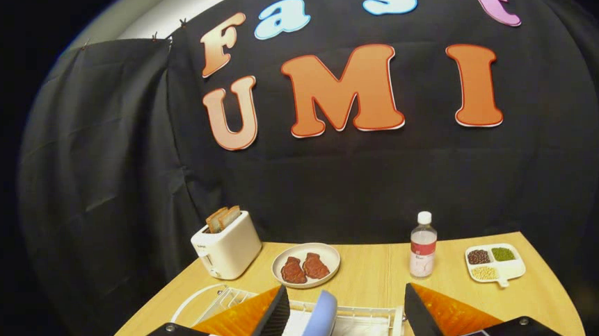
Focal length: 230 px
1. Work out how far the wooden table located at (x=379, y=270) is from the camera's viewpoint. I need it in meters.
Maybe 0.488 meters.
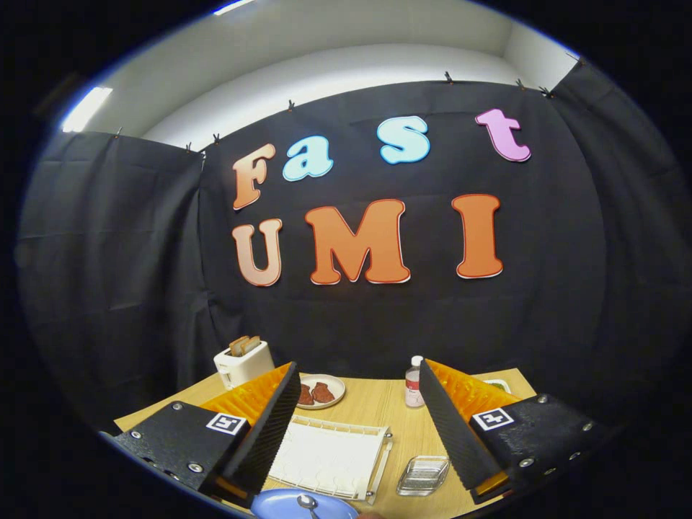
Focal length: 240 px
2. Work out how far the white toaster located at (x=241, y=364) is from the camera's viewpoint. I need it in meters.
Maybe 0.573 meters.
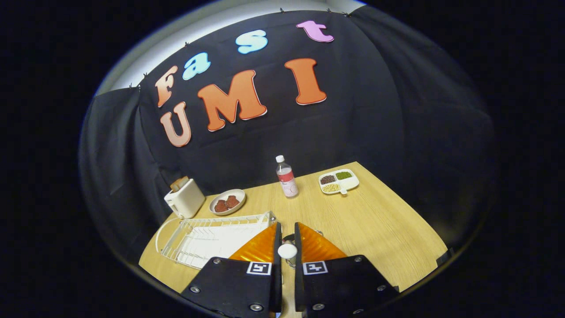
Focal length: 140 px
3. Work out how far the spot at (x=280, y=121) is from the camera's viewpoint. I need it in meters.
Maybe 0.671 meters.
